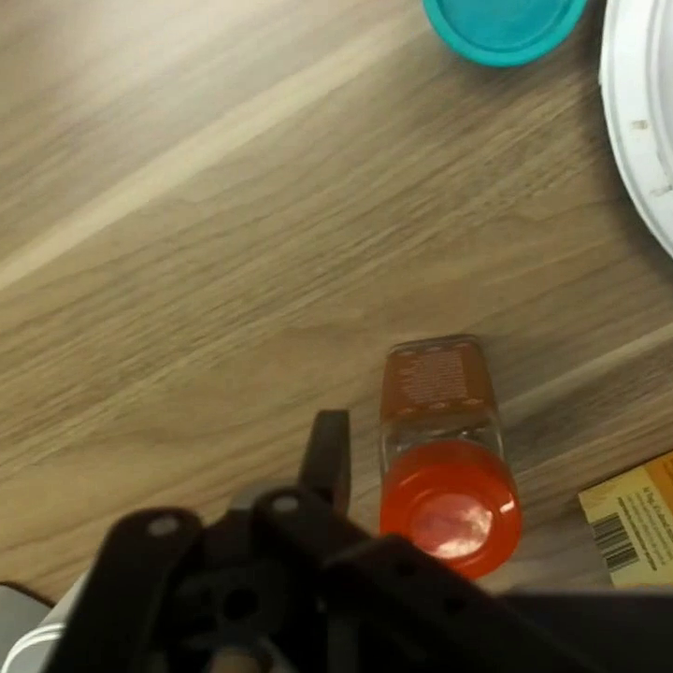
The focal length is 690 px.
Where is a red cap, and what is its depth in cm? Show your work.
Pixel: (451, 503)
Endpoints: (390, 468), (519, 535)
Size in pixels = √((519 − 390)² + (535 − 468)²) = 145 px
True size ≈ 4.4 cm
Depth = focal length × true size / size in pixels = 690 × 4.4 / 145 = 20.9 cm
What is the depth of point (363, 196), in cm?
27.9
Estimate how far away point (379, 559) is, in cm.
9.3
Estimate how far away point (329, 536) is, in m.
0.106
